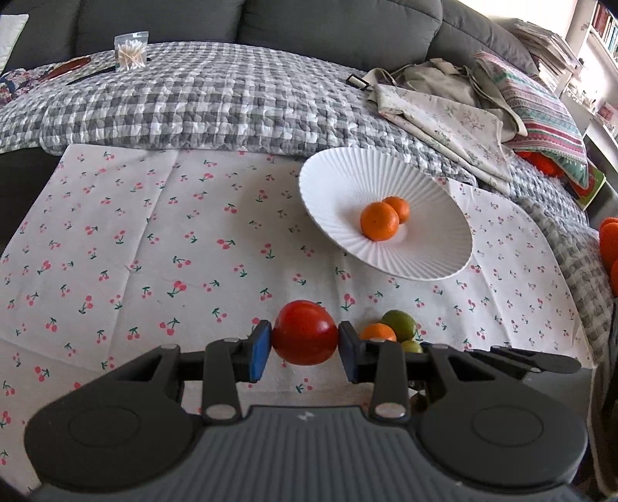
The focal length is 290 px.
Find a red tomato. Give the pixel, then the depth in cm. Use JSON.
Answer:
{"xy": [304, 333], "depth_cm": 13.5}

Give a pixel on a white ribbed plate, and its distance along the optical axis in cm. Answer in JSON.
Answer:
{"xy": [340, 181], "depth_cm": 33.5}

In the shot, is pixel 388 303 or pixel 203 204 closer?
pixel 388 303

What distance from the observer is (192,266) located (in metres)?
0.246

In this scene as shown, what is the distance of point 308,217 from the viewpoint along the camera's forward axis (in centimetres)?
30.9

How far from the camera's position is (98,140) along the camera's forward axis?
305mm

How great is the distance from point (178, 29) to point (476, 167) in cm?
83.7

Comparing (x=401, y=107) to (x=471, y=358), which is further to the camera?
(x=401, y=107)

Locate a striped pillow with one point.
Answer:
[541,112]

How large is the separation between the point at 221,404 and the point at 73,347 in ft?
0.658

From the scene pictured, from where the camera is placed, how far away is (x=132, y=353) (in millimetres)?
184

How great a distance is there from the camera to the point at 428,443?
0.153 ft

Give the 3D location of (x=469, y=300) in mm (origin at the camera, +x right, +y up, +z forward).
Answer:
(189, -47, 289)

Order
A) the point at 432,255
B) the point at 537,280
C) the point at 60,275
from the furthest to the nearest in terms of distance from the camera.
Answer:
1. the point at 537,280
2. the point at 432,255
3. the point at 60,275

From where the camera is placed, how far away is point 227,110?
0.344 metres

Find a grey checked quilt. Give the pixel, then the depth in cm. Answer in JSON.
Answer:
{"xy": [201, 104], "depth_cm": 33.5}

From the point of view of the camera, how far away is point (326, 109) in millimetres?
389

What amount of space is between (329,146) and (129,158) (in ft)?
0.903

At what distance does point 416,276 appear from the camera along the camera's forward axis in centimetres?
24.2

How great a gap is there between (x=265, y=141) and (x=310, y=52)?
1.722 ft

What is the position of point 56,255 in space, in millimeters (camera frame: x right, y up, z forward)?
(-250, 4, 210)

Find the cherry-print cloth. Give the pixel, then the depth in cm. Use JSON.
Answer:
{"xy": [154, 239], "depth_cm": 25.2}
